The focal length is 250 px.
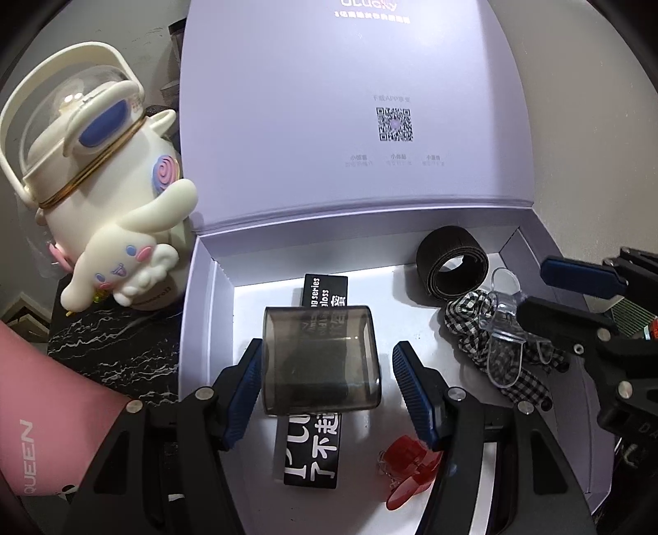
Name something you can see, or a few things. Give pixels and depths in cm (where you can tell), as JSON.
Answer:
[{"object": "black lip-gloss carton", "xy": [325, 290], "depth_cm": 14.3}, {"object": "smoky translucent case", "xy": [320, 358], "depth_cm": 9.4}, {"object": "red clip", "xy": [411, 465], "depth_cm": 9.0}, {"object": "cream cartoon-dog bottle", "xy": [94, 185]}, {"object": "open lavender gift box", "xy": [197, 296], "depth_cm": 11.1}, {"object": "dark roll", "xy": [452, 264]}]

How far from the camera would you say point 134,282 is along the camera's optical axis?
99 millimetres

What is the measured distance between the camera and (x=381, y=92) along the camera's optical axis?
0.337ft

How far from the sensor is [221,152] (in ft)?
0.350

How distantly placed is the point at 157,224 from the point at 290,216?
0.214 feet

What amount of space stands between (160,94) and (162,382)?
33.0cm

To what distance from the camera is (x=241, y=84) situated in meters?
0.095

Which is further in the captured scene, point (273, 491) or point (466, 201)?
point (466, 201)

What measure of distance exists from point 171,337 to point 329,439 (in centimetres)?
12.7

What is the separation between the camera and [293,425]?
0.106 m

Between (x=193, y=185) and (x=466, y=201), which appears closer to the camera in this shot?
(x=193, y=185)

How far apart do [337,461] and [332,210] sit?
0.405 ft

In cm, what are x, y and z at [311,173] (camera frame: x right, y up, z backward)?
(-0.8, 5.1, -11.6)

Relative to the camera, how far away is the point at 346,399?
3.52 inches

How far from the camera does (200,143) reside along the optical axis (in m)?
0.103

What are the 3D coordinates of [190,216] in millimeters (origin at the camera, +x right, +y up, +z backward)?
(-72, 32, -115)

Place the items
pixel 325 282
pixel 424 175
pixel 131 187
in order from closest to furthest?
pixel 131 187 < pixel 424 175 < pixel 325 282

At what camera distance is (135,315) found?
0.159 meters
